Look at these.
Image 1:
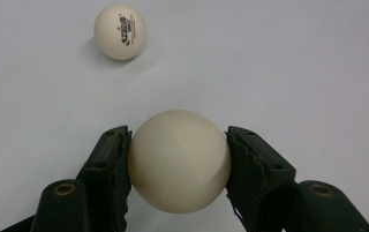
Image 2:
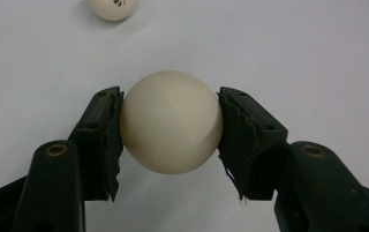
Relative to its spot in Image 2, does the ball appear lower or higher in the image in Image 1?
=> Lower
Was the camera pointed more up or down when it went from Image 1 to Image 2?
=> Down
